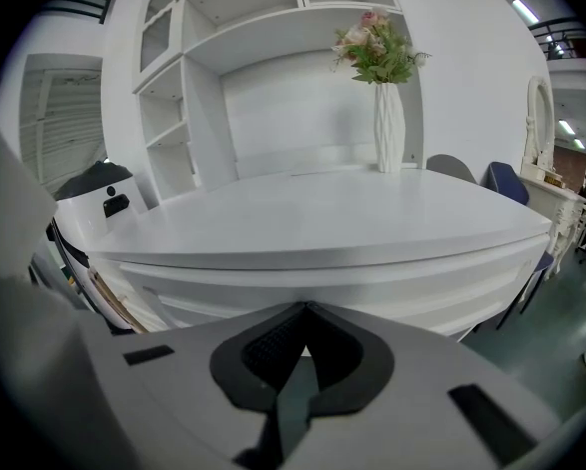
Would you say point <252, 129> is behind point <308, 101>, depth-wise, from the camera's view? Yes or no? Yes
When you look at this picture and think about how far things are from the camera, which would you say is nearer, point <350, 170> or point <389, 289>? Point <389, 289>
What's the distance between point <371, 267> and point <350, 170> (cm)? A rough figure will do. About 35 cm
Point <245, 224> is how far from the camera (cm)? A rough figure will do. About 14 cm
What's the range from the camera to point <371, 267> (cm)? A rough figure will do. About 10 cm
